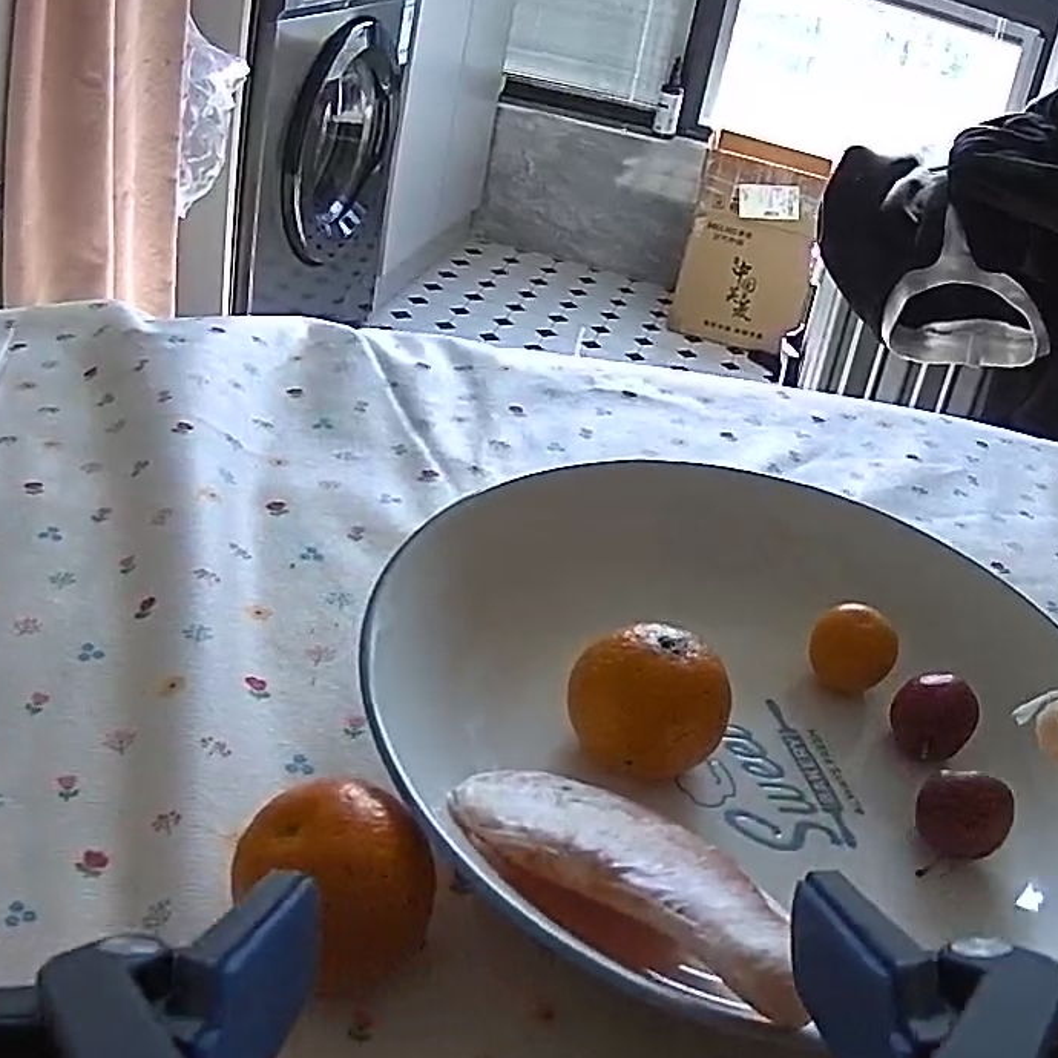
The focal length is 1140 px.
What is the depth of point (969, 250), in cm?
111.7
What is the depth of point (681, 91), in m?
2.56
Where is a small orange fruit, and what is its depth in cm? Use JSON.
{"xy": [345, 834], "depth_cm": 21.1}
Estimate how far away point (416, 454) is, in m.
0.40
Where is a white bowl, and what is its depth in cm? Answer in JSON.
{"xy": [491, 600], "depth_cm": 30.1}
